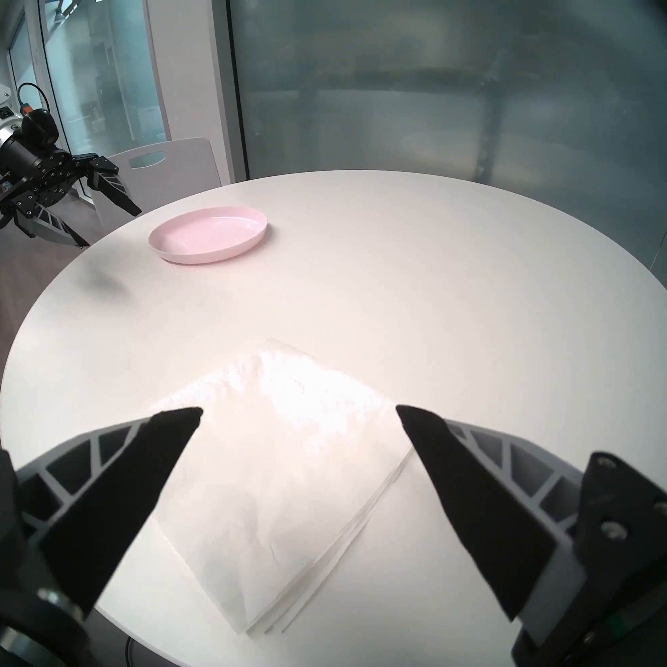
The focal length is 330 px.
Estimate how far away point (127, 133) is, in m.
2.11
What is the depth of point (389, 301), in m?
0.36
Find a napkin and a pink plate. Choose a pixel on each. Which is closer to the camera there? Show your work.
Napkin: at (295, 452), depth ~ 22.6 cm
Pink plate: at (205, 235), depth ~ 52.6 cm
Comparison: 22.6 < 52.6
Closer: napkin
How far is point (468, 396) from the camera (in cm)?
25.3
